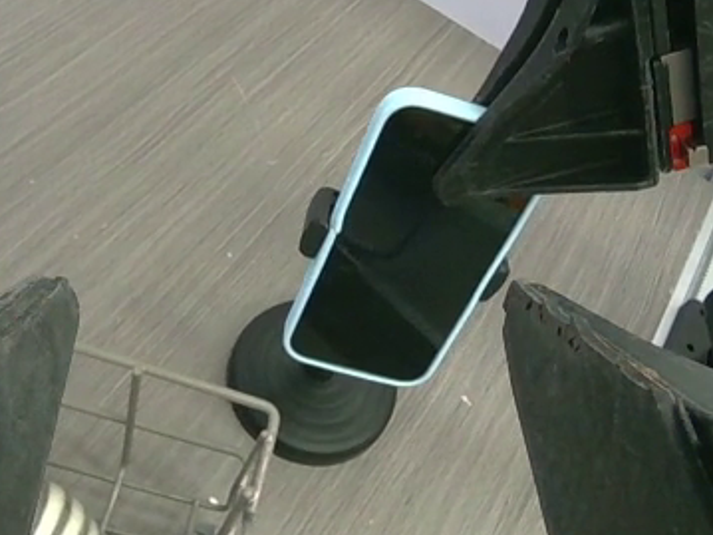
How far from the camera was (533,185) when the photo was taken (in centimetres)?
29.9

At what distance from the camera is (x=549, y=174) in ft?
0.971

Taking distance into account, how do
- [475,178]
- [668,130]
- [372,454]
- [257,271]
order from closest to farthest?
1. [668,130]
2. [475,178]
3. [372,454]
4. [257,271]

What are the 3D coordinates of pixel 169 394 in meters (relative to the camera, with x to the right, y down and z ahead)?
(-0.118, 0.080, 0.495)

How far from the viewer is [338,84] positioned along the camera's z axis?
0.683 metres

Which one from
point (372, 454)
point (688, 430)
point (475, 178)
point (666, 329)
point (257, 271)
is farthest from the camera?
point (666, 329)

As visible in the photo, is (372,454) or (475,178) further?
(372,454)

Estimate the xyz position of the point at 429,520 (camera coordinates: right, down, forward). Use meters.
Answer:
(0.045, 0.156, 0.502)

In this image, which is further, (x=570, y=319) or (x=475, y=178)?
(x=475, y=178)

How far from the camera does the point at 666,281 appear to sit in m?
0.664

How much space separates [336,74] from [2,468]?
2.008ft

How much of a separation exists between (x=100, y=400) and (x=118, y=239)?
0.390 ft

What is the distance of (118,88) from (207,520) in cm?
34.4

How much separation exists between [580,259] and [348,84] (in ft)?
0.814

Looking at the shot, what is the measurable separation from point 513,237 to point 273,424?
0.414ft

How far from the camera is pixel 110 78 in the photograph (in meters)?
0.616

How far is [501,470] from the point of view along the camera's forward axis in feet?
1.749

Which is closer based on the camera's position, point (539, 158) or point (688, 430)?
point (688, 430)

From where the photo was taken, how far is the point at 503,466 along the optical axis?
0.535 meters

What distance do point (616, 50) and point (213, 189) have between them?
1.251ft

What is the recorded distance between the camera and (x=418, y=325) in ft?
1.182

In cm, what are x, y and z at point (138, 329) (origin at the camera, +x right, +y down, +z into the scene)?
(-14.5, 4.0, 51.2)

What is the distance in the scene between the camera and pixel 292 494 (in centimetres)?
48.6
